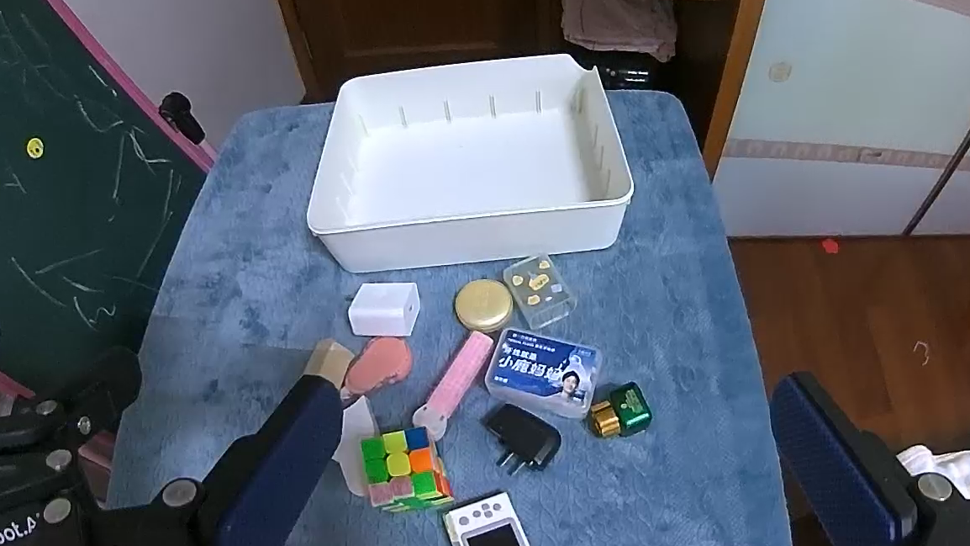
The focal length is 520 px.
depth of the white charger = 0.442 meters
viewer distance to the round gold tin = 0.475 meters
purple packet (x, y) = no purple packet visible
